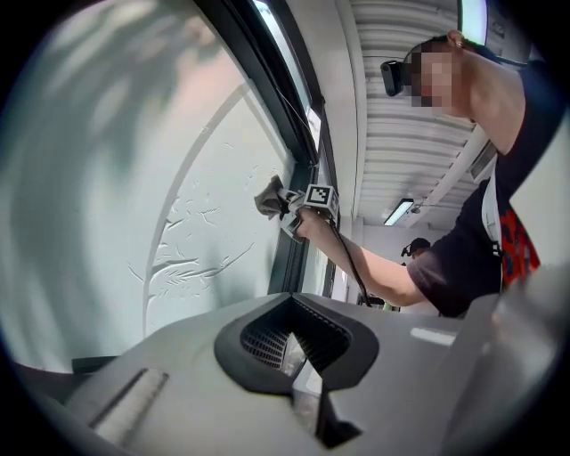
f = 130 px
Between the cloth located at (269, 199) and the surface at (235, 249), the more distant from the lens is the cloth located at (269, 199).
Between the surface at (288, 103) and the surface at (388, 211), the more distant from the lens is the surface at (388, 211).
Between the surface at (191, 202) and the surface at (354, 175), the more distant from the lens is the surface at (354, 175).
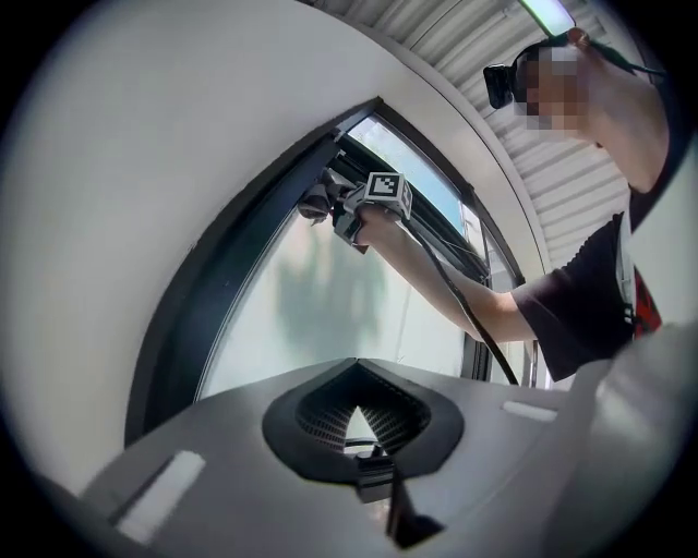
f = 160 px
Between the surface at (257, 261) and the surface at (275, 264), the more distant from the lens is the surface at (275, 264).
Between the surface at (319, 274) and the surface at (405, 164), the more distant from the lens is the surface at (405, 164).
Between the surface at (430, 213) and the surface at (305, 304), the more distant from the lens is the surface at (430, 213).
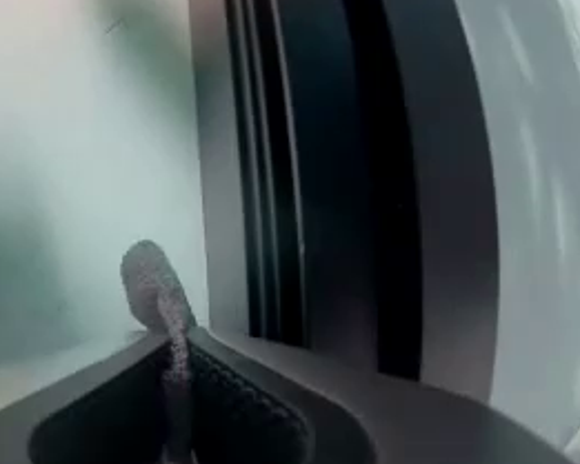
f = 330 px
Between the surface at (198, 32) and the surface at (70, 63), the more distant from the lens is the surface at (198, 32).
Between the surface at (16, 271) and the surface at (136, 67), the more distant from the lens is the surface at (136, 67).
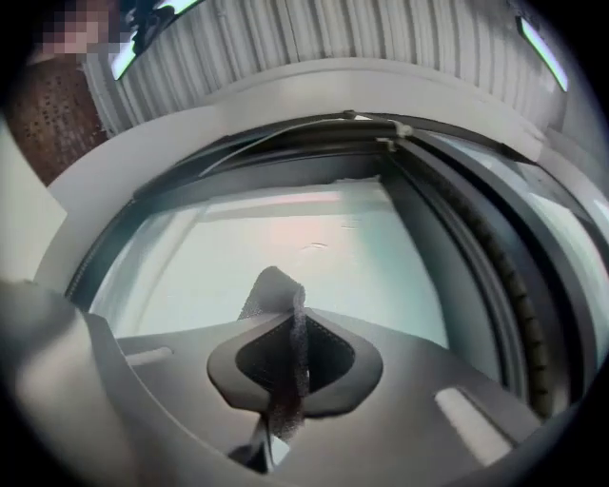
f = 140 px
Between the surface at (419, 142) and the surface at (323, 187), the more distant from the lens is the surface at (323, 187).
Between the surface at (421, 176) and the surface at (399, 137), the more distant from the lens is the surface at (399, 137).
